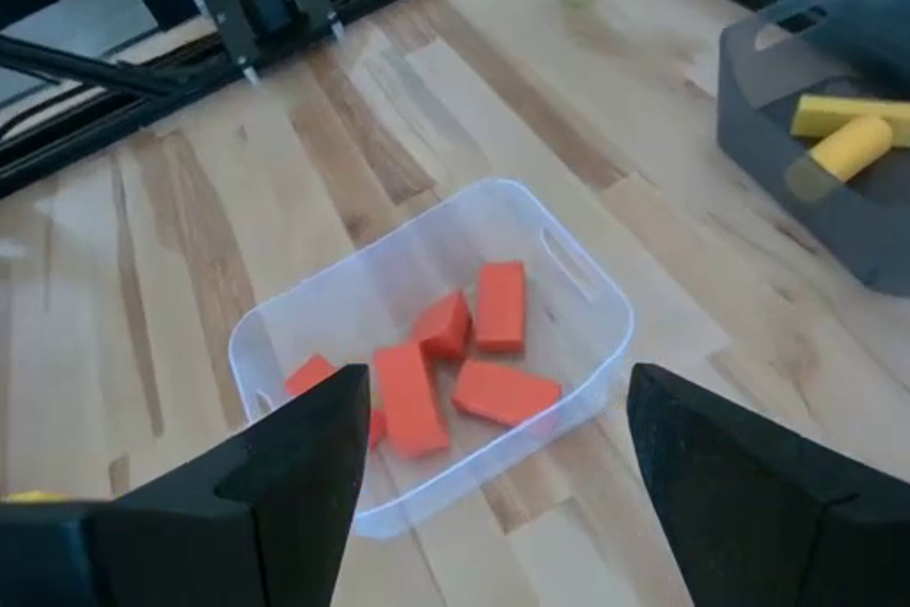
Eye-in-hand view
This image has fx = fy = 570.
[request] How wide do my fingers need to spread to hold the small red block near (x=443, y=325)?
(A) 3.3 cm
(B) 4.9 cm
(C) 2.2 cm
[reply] A
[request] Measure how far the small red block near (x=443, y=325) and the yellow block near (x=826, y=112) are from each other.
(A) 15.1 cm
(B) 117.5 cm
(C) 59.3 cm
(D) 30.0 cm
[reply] D
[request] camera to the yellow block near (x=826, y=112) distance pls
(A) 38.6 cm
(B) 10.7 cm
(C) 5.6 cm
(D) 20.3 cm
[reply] A
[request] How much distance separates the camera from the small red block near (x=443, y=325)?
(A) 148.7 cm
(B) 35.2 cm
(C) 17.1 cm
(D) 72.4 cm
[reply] B
